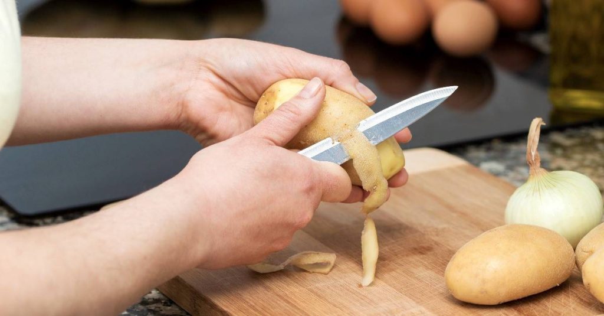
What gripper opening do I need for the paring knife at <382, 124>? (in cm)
I'd say 1.6 centimetres.
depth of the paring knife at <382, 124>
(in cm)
The depth is 74.9 centimetres.
